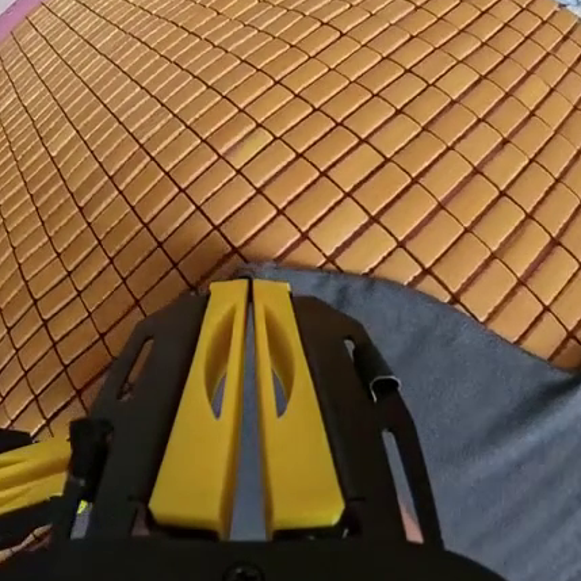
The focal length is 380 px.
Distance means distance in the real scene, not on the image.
### Calculate the distance from the spot at (505, 321) to the spot at (413, 272). Tell me briefly.
Around 6.0 centimetres, point to point.

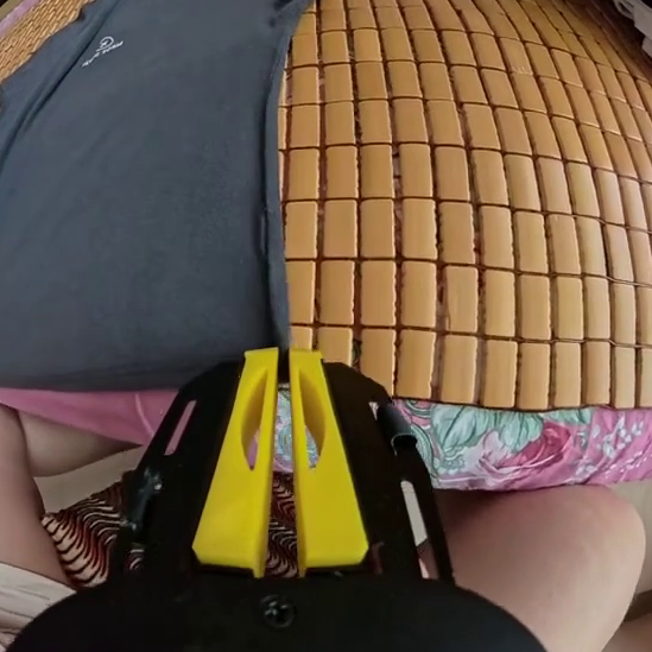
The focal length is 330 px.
### Calculate the distance from the spot at (150, 295) to the spot at (425, 635). Tell me briefly.
Around 21.0 centimetres, point to point.

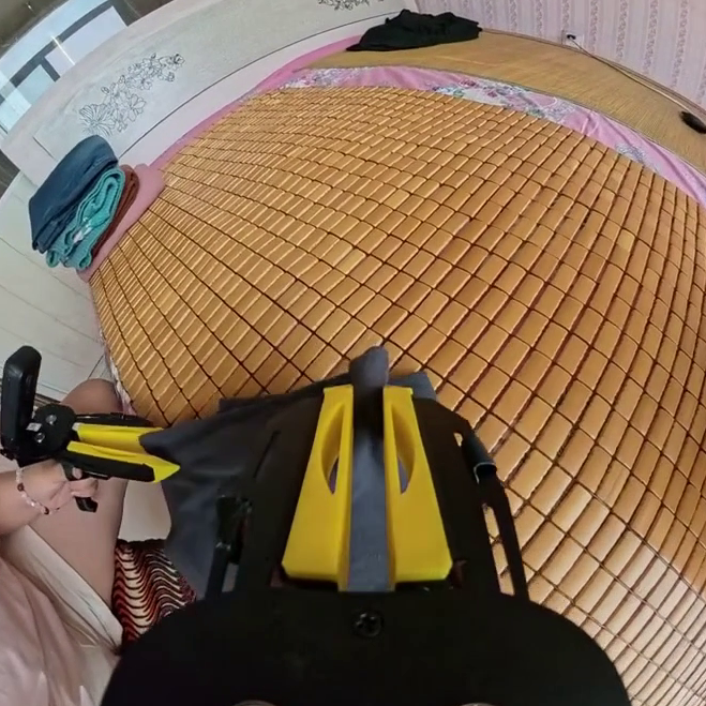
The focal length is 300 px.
### Calculate the distance from the spot at (550, 304) to the spot at (373, 642). Tell me briefly.
Around 29.2 centimetres, point to point.

